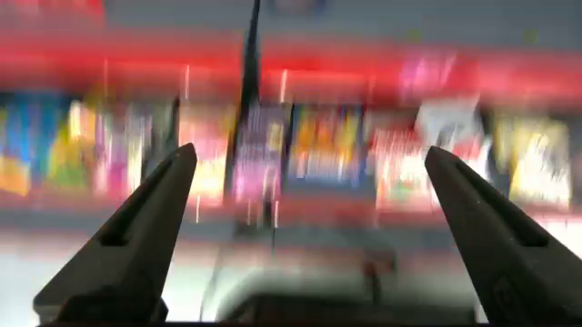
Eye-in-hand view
**Question:** The spot at pixel column 546, row 251 is how far from the camera? Measure in cm.
**Answer:** Approx. 7.7 centimetres

**Question:** What is the direct line distance between the spot at pixel column 255, row 193 and the spot at pixel column 237, row 189? Measure in cm.
**Answer:** Approx. 4.1 centimetres

**Question:** Looking at this photo, what's the depth of the spot at pixel column 547, row 216? Measure in cm.
**Answer:** Approx. 65.8 centimetres

**Question:** What depth does the camera see the spot at pixel column 255, row 193 at? Measure in cm.
**Answer:** Approx. 65.1 centimetres

